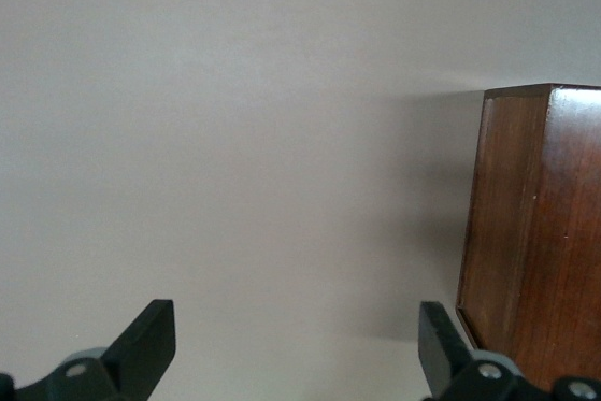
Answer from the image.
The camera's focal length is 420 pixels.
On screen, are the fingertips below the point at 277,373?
No.
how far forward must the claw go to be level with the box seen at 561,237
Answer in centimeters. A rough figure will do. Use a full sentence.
The approach depth from the fingertips to the box seen at 561,237 is about 25 cm.
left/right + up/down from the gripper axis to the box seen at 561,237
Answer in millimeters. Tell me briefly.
You'd move 252 mm to the right and 32 mm down.
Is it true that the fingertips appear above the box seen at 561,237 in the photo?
No.
